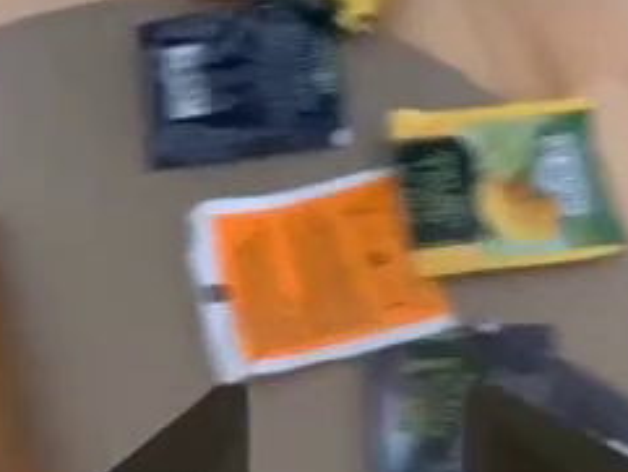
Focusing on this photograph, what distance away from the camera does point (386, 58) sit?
33.3 centimetres

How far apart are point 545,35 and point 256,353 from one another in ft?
0.564

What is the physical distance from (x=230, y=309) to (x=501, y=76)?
0.140 meters

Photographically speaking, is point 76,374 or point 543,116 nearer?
point 76,374

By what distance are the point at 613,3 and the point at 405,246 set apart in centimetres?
13.9

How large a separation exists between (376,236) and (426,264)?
0.020 metres

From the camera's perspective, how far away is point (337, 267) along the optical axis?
29.3 cm

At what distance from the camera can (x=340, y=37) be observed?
13.23 inches

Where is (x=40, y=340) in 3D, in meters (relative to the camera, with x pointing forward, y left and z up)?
(0.289, 0.095, -0.036)

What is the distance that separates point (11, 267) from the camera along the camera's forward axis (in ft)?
0.983

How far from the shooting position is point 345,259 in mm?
294

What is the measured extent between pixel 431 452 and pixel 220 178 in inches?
4.88

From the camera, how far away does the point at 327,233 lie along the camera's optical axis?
0.299 meters

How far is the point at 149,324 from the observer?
29.1cm

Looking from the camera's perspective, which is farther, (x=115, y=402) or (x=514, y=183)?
(x=514, y=183)

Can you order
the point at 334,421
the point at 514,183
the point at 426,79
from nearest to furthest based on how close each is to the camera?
the point at 334,421, the point at 514,183, the point at 426,79

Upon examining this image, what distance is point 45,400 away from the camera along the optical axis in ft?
0.922

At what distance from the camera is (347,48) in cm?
33.4

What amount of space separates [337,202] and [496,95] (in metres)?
0.077

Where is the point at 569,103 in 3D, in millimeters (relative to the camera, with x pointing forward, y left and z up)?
(320, -95, 49)

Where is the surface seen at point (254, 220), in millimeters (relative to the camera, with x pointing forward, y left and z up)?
(300, 22, 5)

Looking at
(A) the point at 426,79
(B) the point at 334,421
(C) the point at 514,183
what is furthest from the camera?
(A) the point at 426,79

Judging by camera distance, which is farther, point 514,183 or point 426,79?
point 426,79
